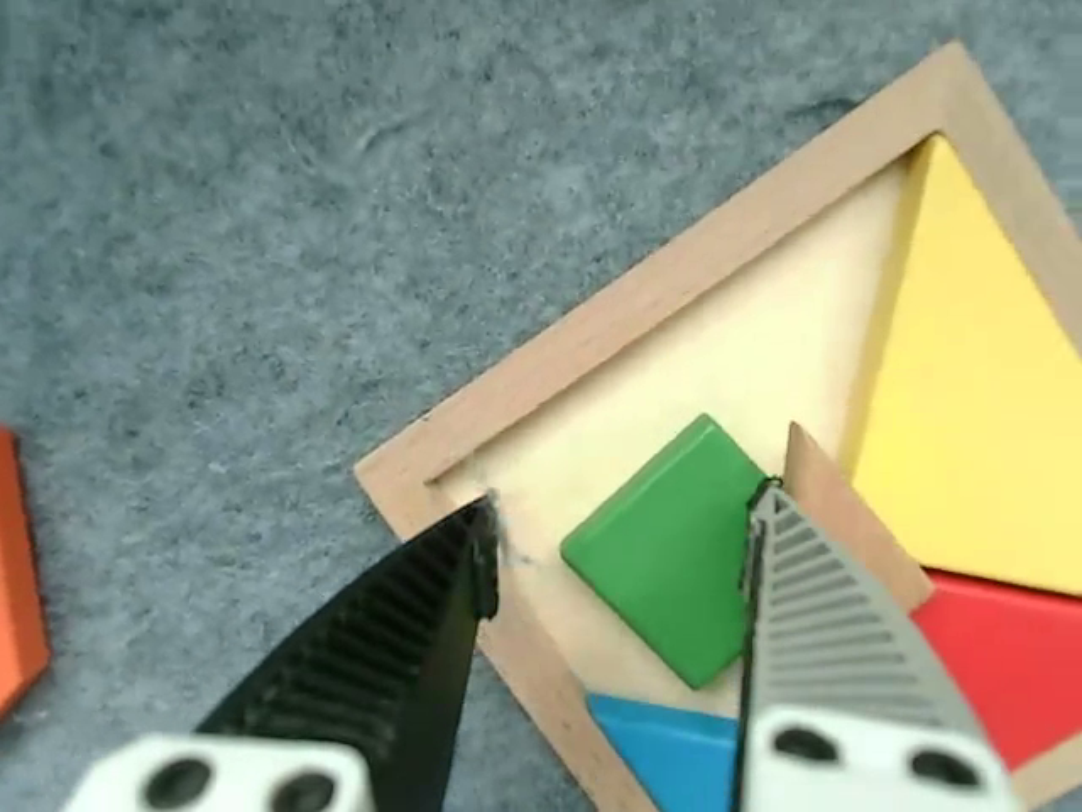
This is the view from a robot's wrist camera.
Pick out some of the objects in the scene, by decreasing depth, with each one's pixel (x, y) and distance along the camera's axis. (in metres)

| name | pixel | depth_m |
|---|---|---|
| orange block | [24, 655] | 0.143 |
| blue block | [683, 760] | 0.138 |
| wooden puzzle tray | [758, 318] | 0.134 |
| red block | [1015, 653] | 0.133 |
| green square block | [666, 550] | 0.132 |
| yellow triangle block | [964, 430] | 0.128 |

